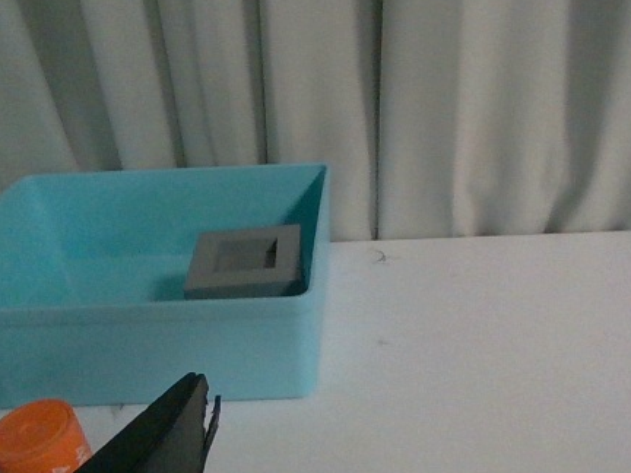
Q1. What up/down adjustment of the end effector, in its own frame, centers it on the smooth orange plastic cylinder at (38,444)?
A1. You'd move 0.184 meters down.

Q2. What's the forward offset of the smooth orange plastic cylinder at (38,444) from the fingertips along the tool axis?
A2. Around 0.145 meters to go.

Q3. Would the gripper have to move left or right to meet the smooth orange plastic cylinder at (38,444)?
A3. Left, I think.

